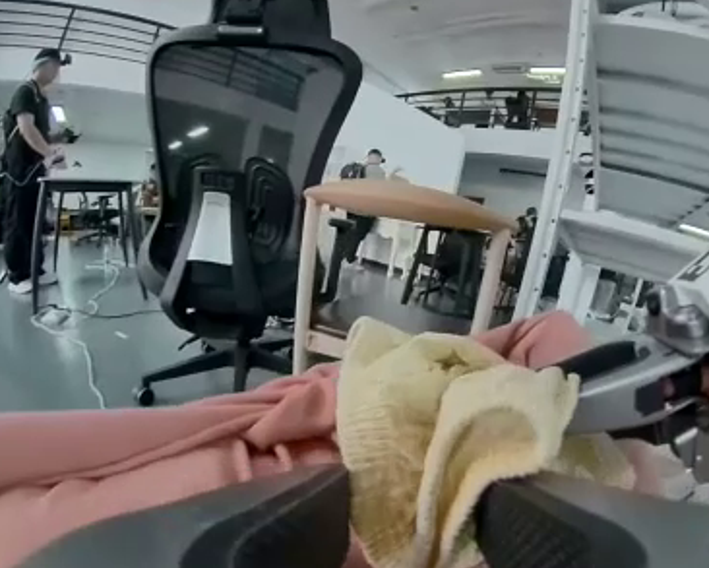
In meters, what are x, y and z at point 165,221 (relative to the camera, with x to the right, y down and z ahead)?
(-0.481, -0.162, 0.705)

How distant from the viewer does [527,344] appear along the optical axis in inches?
10.55

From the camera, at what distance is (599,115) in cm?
65.9

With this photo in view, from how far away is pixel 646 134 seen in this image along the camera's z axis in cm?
63.0

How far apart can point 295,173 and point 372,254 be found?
13.619ft

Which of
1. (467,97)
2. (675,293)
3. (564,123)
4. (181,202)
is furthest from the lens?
(467,97)

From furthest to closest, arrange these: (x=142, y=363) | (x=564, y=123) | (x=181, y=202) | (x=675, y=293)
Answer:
(x=142, y=363)
(x=181, y=202)
(x=564, y=123)
(x=675, y=293)

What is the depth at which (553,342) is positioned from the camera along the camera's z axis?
26.1cm

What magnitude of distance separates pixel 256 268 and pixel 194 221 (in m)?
0.179

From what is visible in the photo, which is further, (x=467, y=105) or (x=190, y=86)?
(x=467, y=105)

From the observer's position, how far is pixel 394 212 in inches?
17.42

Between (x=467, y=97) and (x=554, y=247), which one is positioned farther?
(x=467, y=97)

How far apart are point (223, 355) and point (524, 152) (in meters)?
5.122

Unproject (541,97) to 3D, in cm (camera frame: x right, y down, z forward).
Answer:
(325.0, -357.0, 427.9)

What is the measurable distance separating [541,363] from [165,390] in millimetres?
1127

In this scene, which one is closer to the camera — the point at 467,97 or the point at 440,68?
the point at 467,97

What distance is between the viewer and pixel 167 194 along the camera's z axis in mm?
684

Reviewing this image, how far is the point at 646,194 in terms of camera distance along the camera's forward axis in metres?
1.058

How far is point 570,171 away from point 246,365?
3.264ft

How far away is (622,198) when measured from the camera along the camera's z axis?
4.138 ft

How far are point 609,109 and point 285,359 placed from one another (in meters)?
1.328

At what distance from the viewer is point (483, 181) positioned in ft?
17.614

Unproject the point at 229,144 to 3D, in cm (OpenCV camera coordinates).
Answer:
(-29.6, -32.4, 65.3)
